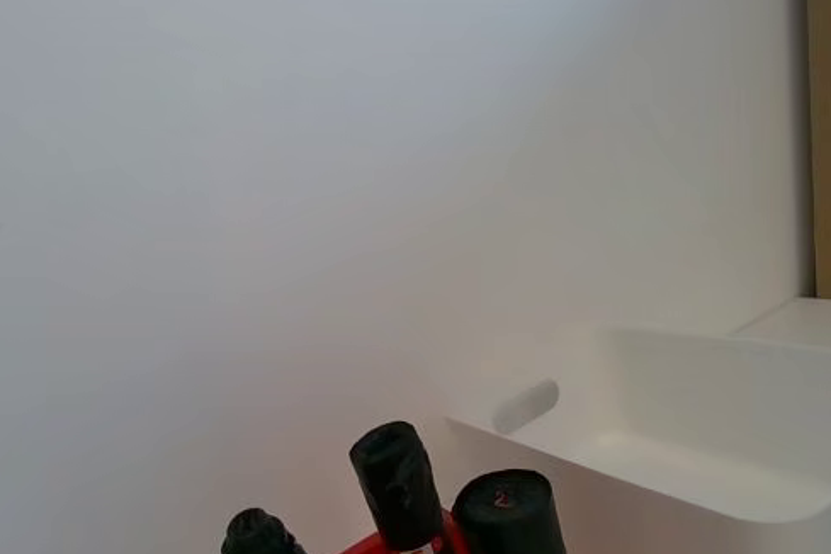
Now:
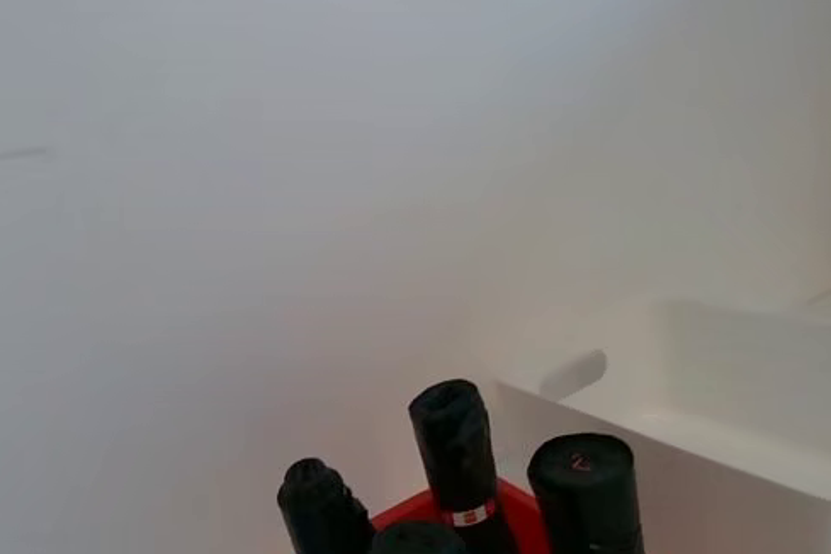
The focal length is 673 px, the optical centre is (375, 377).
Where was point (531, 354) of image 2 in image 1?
[481, 388]
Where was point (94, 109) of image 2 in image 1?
[34, 184]
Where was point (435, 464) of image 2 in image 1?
[378, 507]
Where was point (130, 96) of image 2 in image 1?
[69, 169]
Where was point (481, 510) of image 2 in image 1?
[428, 548]
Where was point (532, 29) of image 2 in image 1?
[459, 80]
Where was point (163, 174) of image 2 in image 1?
[106, 240]
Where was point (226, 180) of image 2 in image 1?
[169, 242]
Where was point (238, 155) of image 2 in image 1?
[179, 217]
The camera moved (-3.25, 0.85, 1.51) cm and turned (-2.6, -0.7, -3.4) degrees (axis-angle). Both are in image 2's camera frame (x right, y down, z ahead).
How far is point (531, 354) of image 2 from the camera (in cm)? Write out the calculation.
Same point in image 1: (481, 388)
Lens distortion: small
Corrected for the turn = (481, 388) rotated by (2.6, 0.7, 3.4) degrees = (490, 364)
Disparity in x = 490 − 531 = -41 px
Pixels from centre = 490 − 375 = 115 px
Depth = (focal length × move right − pixels from centre × move ahead) ÷ disparity = (673 × (-3.25) − 115 × 1.51) ÷ (-41) = (-2187.25 − 173.65) ÷ (-41) = -2360.9 ÷ (-41) = 57.6 cm
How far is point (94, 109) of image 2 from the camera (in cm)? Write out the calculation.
Same point in image 1: (34, 184)
Lens distortion: small
Corrected for the turn = (34, 184) rotated by (2.6, 0.7, 3.4) degrees = (52, 132)
Disparity in x = 52 − 94 = -42 px
Pixels from centre = 52 − 375 = -323 px
Depth = (focal length × move right − pixels from centre × move ahead) ÷ disparity = (673 × (-3.25) − (-323) × 1.51) ÷ (-42) = (-2187.25 − (-487.73)) ÷ (-42) = -1699.52 ÷ (-42) = 40.5 cm
